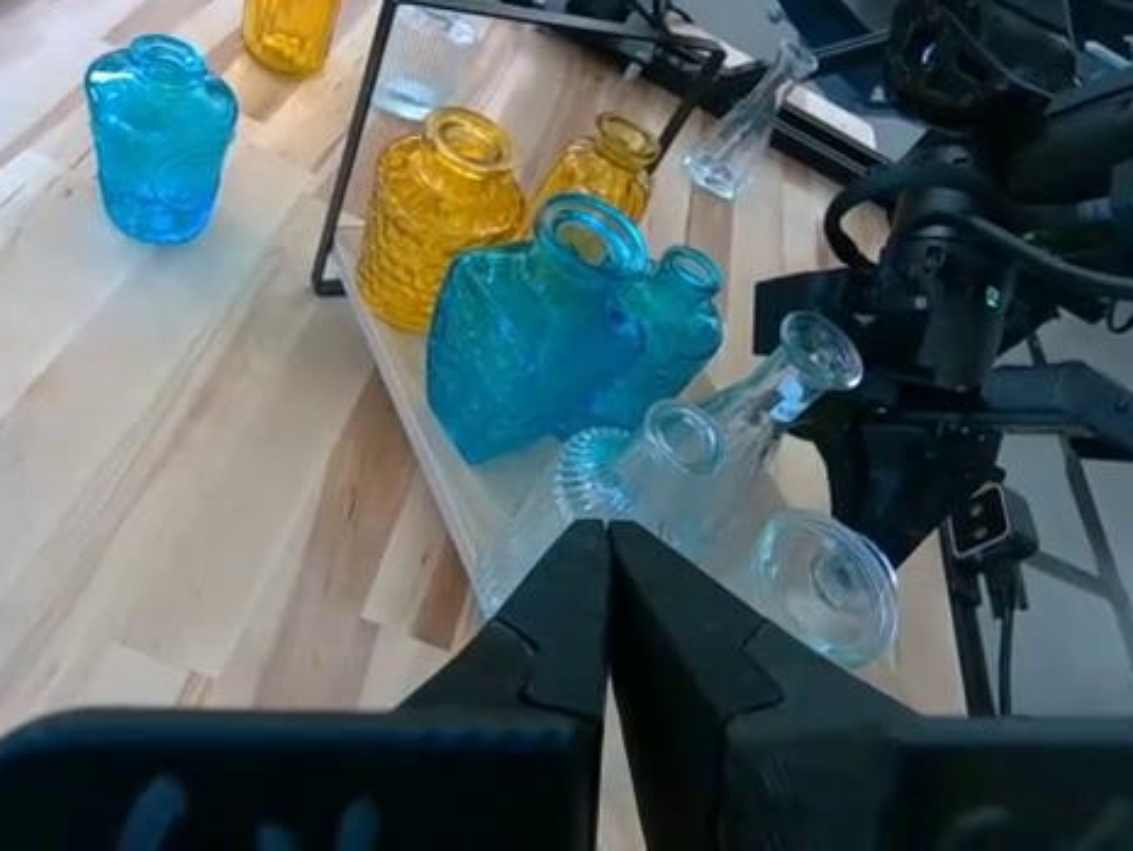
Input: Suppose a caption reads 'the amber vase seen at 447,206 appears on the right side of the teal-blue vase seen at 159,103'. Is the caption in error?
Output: no
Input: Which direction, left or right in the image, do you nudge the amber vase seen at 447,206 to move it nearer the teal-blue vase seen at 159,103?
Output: left
